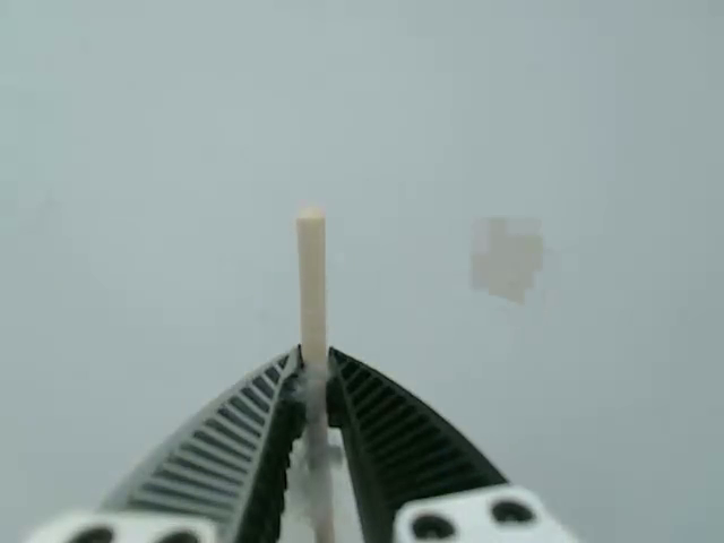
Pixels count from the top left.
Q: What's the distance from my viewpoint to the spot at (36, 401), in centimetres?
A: The camera is 34.0 cm from the spot at (36, 401).
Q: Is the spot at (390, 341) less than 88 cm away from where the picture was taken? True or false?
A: true
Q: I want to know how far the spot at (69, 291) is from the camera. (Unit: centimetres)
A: 32.4 cm or so.
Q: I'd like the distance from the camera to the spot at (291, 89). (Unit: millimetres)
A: It's 317 mm away.
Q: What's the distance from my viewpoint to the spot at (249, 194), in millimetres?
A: It's 330 mm away.
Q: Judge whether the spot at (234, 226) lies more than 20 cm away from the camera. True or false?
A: true
